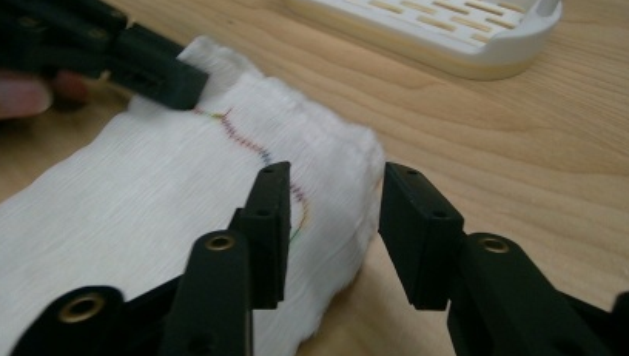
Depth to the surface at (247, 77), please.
16.8 cm.

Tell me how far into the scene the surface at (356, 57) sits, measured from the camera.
19.1 cm.

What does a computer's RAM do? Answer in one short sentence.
It temporarily holds the data and programs the computer is using.

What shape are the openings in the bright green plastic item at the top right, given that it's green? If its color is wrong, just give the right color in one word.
White

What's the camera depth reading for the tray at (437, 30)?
18.1 cm.

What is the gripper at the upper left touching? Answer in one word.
Cloth

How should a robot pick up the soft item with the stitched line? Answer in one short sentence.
Pinch its edge gently and lift slowly so it doesn't slip or snag.

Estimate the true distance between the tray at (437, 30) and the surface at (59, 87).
20.3 cm.

